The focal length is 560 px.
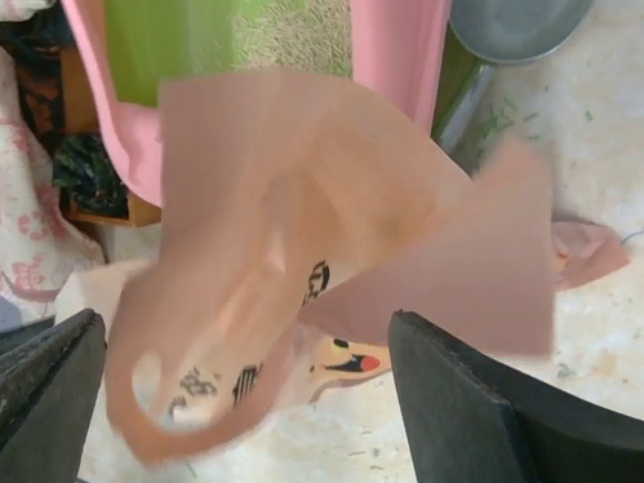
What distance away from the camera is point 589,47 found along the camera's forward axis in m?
0.360

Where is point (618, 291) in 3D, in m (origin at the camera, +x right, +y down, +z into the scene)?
(0.190, 0.032, 0.378)

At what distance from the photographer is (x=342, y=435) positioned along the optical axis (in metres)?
0.499

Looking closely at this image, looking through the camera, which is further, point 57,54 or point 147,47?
point 57,54

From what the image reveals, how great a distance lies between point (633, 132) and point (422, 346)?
0.982 feet

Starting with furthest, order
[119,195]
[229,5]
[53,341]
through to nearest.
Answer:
[119,195]
[229,5]
[53,341]

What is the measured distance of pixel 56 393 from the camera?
0.106m

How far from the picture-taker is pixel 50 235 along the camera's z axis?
0.512 m

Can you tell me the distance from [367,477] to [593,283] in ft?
0.825

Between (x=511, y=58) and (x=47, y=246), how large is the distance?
424 millimetres

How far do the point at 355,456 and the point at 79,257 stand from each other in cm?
33.3

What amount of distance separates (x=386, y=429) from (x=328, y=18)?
1.099 feet

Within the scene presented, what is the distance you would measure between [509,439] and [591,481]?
0.063ft

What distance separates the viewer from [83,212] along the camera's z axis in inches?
21.21

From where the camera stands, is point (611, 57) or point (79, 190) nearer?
point (611, 57)

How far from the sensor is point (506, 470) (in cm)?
8.4

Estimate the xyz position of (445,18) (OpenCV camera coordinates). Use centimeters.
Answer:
(6.7, -12.3, 31.5)

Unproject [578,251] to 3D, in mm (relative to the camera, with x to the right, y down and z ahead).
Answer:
(162, 6, 373)

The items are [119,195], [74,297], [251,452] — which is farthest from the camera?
[251,452]

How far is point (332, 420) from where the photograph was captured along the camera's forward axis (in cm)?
50.1

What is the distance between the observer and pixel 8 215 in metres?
0.482

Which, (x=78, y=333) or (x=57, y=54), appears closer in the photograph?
(x=78, y=333)

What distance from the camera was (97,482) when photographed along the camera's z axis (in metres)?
0.697
